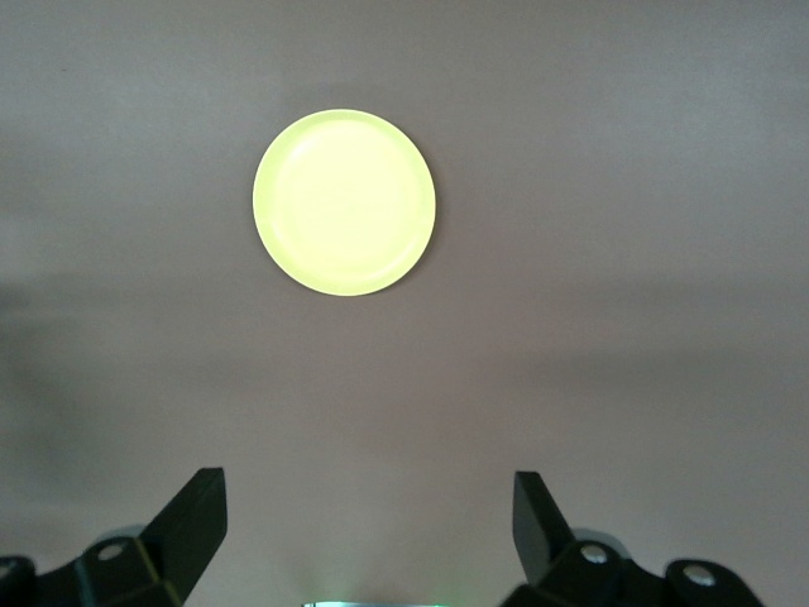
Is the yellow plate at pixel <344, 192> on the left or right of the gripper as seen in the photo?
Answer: left
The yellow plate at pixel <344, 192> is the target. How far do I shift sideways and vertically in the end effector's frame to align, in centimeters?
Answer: left: 5.0 centimeters / up: 13.5 centimeters
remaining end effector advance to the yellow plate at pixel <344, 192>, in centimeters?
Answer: roughly 35.4 centimeters
